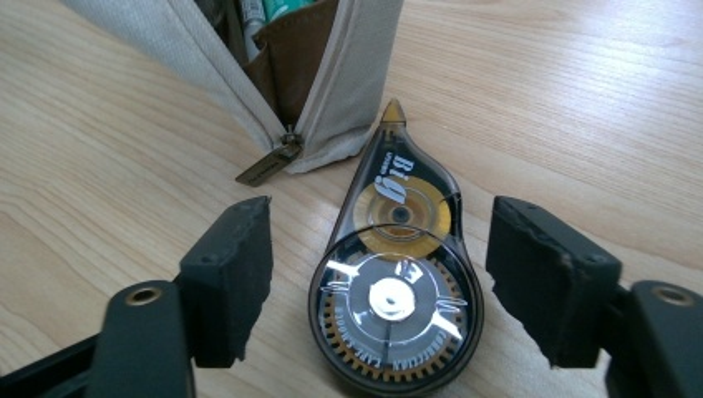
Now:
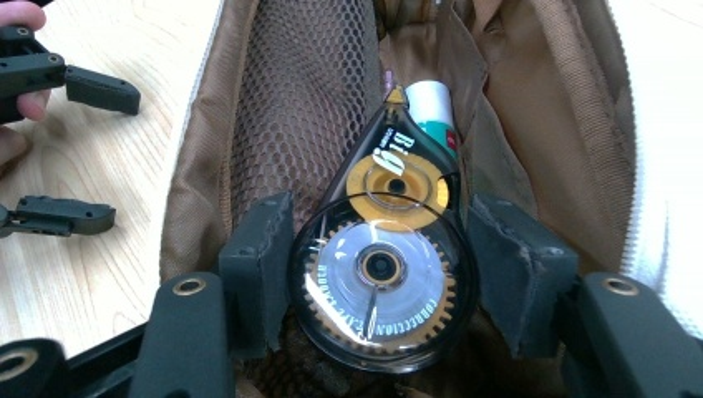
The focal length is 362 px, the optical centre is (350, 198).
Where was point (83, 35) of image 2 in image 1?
out of view
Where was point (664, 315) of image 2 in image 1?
on the gripper
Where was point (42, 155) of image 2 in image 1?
out of view
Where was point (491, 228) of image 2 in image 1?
on the gripper
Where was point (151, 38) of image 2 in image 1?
out of view
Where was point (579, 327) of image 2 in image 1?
on the gripper
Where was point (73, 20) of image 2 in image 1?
out of view
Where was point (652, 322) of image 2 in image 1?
on the gripper
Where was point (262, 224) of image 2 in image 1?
on the gripper
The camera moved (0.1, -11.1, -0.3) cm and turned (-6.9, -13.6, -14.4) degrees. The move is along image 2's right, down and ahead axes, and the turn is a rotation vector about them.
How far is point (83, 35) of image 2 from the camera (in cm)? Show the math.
Match in image 1: out of view, so can't triangulate
Depth ~ 30.2 cm
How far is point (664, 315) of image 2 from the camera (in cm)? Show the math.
Match in image 1: it moves with the camera, so can't triangulate
Depth ~ 5.7 cm
